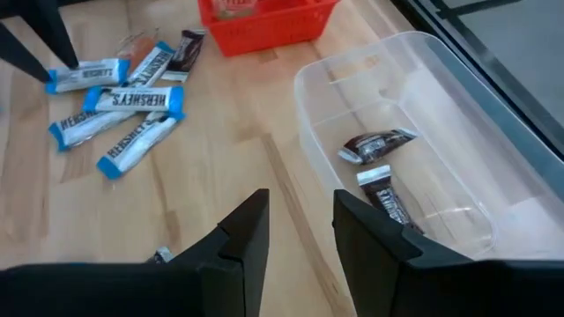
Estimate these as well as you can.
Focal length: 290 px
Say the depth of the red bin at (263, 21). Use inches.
The depth is 12.2 inches.
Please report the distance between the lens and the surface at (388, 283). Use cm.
Its depth is about 6.4 centimeters.
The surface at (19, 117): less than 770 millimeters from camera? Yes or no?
yes
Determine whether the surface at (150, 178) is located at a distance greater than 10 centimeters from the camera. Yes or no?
yes
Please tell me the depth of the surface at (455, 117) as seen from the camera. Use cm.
30.4 centimeters or so.
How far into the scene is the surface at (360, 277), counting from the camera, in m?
Around 0.079 meters.
